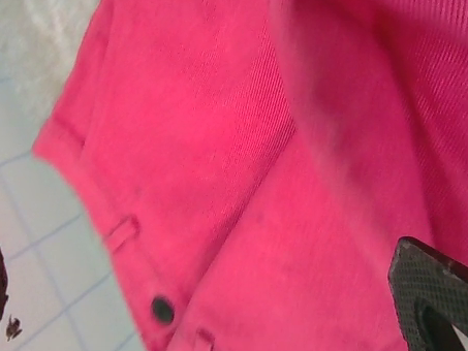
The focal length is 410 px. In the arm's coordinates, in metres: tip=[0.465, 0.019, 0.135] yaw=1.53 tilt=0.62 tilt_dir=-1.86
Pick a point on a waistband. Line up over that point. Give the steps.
Waistband: pixel (142, 270)
Spot straight below the gripper: (344, 123)
Error right in the picture: about -0.141 m
Error up in the picture: about -0.151 m
Picture right, in the arm's axes = (cos(yaw), sin(yaw)) = (cos(1.53), sin(1.53)) = (0.041, 0.999)
Picture up, in the arm's axes = (-sin(yaw), cos(yaw)) = (-0.999, 0.041)
Move = error right * picture right + error up * picture up = -0.141 * (0.041, 0.999) + (-0.151) * (-0.999, 0.041) = (0.145, -0.147) m
Goal = tip + move = (0.465, 0.019) + (0.145, -0.147) = (0.610, -0.128) m
Length of the move = sqrt(0.145^2 + (-0.147)^2) = 0.206 m
Already lined up (within 0.02 m)? 0.206 >= 0.02, so no
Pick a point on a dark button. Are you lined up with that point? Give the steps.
Dark button: pixel (162, 310)
Spot straight below the gripper: (344, 123)
Error right in the picture: about -0.116 m
Error up in the picture: about -0.172 m
Picture right, in the arm's axes = (cos(yaw), sin(yaw)) = (cos(1.53), sin(1.53)) = (0.041, 0.999)
Picture up, in the arm's axes = (-sin(yaw), cos(yaw)) = (-0.999, 0.041)
Move = error right * picture right + error up * picture up = -0.116 * (0.041, 0.999) + (-0.172) * (-0.999, 0.041) = (0.167, -0.123) m
Goal = tip + move = (0.465, 0.019) + (0.167, -0.123) = (0.632, -0.104) m
Length of the move = sqrt(0.167^2 + (-0.123)^2) = 0.207 m
Lined up (within 0.02 m)? 0.207 >= 0.02, so no
